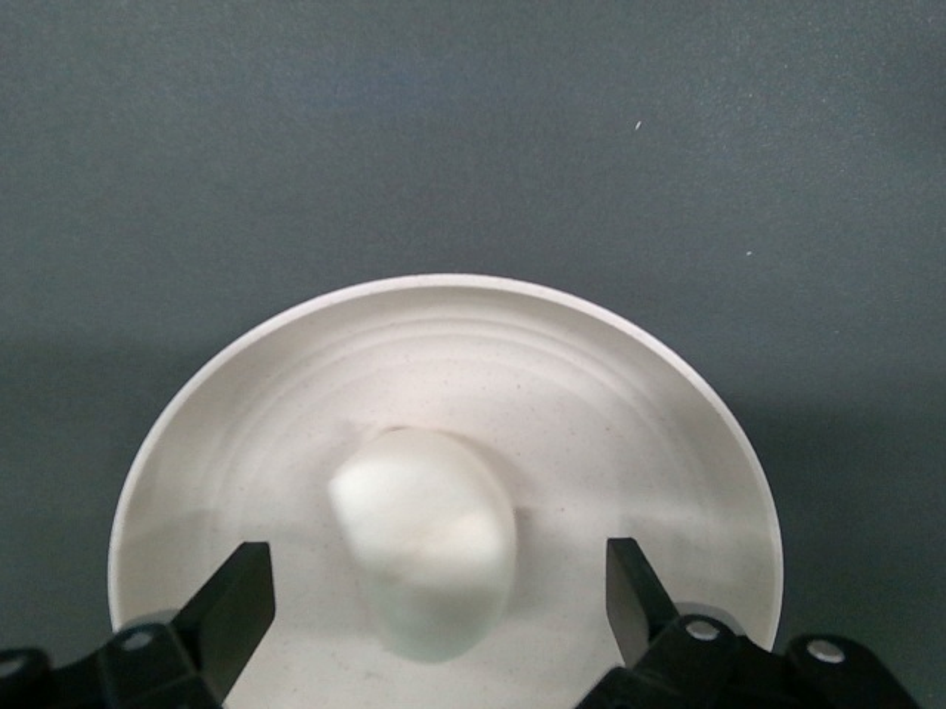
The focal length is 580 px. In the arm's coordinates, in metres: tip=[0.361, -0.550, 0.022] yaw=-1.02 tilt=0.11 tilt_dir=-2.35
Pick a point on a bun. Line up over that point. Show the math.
Bun: pixel (429, 538)
Spot straight below the gripper: (443, 542)
Error right in the image ~ -0.005 m
Error up in the image ~ 0.002 m
Image right, in the arm's axes = (cos(yaw), sin(yaw)) = (cos(-1.02), sin(-1.02)) = (0.523, -0.852)
Image up, in the arm's axes = (-sin(yaw), cos(yaw)) = (0.852, 0.523)
Move = error right * image right + error up * image up = -0.005 * (0.523, -0.852) + 0.002 * (0.852, 0.523) = (-0.001, 0.005) m
Target = tip + move = (0.361, -0.550) + (-0.001, 0.005) = (0.360, -0.545) m
Length of the move = sqrt((-0.001)**2 + 0.005**2) = 0.005 m
Lined up before the move (within 0.02 m)? 0.005 < 0.02, so yes
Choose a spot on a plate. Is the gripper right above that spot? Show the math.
Plate: pixel (445, 296)
Spot straight below the gripper: (443, 542)
Error right in the image ~ 0.003 m
Error up in the image ~ 0.079 m
Image right, in the arm's axes = (cos(yaw), sin(yaw)) = (cos(-1.02), sin(-1.02)) = (0.523, -0.852)
Image up, in the arm's axes = (-sin(yaw), cos(yaw)) = (0.852, 0.523)
Move = error right * image right + error up * image up = 0.003 * (0.523, -0.852) + 0.079 * (0.852, 0.523) = (0.069, 0.039) m
Target = tip + move = (0.361, -0.550) + (0.069, 0.039) = (0.430, -0.511) m
Length of the move = sqrt(0.069**2 + 0.039**2) = 0.079 m
Lined up (within 0.02 m)? 0.079 >= 0.02, so no
